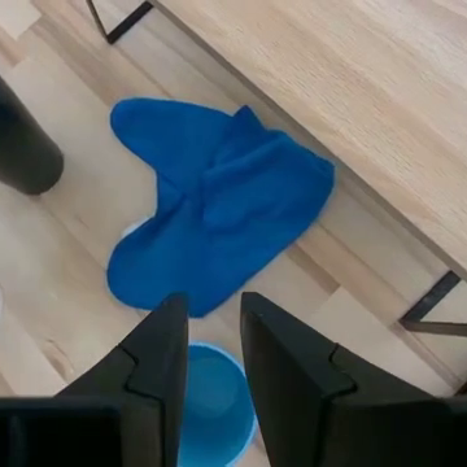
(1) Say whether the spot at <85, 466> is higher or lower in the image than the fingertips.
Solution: In the image, the spot at <85, 466> appears lower than the fingertips.
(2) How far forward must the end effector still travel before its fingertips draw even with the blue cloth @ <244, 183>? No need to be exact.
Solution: Depth-wise, along the approach, the blue cloth @ <244, 183> lies in front of the fingers by 26 cm.
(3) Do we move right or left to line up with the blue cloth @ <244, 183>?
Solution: From the hand's current position, the blue cloth @ <244, 183> is to the right.
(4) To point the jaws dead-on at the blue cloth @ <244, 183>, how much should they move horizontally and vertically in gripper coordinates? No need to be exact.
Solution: In the end effector's frame, pointing the fingers straight at the blue cloth @ <244, 183> calls for a shift of 4 cm right and 3 cm down.
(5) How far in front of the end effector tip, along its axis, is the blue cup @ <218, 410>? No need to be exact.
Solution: Along where the gripper points, the separation between its tips and the blue cup @ <218, 410> is 17 cm.
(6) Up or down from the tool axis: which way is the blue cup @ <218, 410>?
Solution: For pointing at the blue cup @ <218, 410>, the required vertical shift in the tool frame is down.
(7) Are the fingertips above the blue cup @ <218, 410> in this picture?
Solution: Yes.
